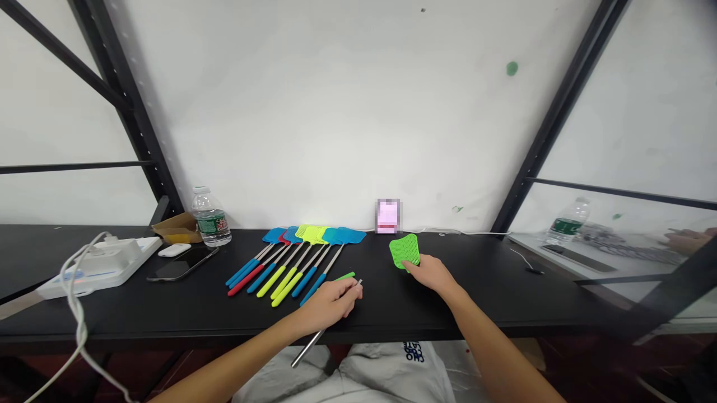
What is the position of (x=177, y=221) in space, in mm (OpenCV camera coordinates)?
(-546, 76, 526)

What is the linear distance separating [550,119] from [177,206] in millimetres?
1185

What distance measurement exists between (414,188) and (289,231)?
0.48 m

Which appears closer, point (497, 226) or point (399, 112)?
point (399, 112)

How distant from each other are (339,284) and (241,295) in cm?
20.9

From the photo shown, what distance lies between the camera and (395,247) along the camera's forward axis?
487 mm

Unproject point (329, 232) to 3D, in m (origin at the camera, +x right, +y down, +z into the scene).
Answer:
(-0.111, 0.139, 0.614)

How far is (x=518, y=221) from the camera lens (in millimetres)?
813

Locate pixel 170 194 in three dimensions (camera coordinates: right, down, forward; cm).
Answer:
(-60.2, -3.3, 56.1)

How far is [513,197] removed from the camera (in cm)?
63.8

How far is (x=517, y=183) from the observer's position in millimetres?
618

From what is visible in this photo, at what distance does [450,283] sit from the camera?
33.2cm

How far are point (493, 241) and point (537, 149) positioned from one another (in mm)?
442

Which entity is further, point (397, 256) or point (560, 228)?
point (560, 228)

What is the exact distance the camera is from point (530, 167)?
1.916 ft

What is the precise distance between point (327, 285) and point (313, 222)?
15.02 inches

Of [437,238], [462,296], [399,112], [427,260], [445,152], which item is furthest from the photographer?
[437,238]

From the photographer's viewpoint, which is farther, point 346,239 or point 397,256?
point 346,239

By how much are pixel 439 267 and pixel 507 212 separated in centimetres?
49.5

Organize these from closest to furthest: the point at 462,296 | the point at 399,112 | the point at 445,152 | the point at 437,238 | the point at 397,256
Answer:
1. the point at 462,296
2. the point at 397,256
3. the point at 399,112
4. the point at 445,152
5. the point at 437,238

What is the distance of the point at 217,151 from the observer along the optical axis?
55.6cm

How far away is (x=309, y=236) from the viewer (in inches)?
22.65

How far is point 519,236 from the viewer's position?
705 mm
